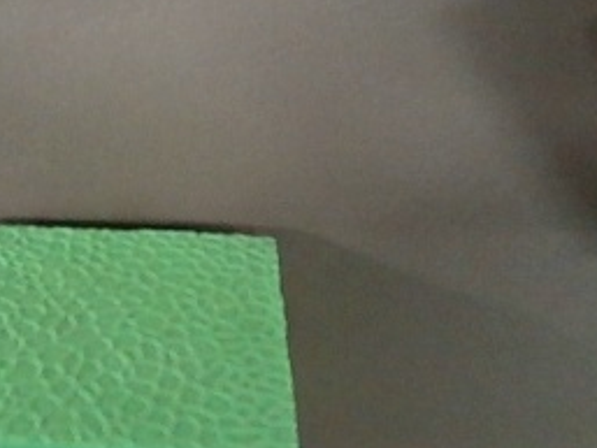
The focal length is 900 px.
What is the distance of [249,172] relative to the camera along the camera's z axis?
17.5 cm

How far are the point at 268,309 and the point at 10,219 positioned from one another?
0.058 m

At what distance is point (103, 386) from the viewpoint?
130 millimetres

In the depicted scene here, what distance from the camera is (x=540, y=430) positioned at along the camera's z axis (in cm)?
21.0

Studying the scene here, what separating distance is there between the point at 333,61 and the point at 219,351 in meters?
0.059

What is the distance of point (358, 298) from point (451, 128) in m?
0.040

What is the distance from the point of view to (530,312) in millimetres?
196

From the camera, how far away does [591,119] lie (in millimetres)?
178

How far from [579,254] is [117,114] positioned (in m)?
0.096

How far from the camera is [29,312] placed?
0.467ft

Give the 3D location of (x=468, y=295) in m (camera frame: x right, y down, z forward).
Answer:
(0.033, 0.014, 0.193)

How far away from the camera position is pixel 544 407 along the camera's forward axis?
207 mm

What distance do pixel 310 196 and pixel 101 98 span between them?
4.5 centimetres

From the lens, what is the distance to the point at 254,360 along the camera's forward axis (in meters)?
0.140

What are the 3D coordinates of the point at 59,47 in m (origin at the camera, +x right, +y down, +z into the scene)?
(-0.044, -0.032, 0.160)

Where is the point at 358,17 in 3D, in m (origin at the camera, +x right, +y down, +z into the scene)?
(0.010, -0.037, 0.164)

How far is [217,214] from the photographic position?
0.586ft

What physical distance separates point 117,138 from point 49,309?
4.0 centimetres
